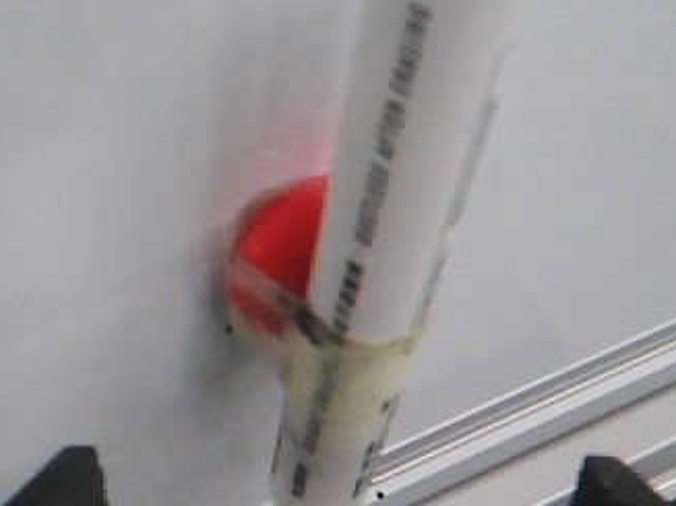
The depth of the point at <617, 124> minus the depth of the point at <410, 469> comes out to -5 centimeters.
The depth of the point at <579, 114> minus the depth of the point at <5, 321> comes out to 2 centimeters.
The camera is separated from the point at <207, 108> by 12 centimeters.
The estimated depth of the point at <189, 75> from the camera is 12 centimeters.
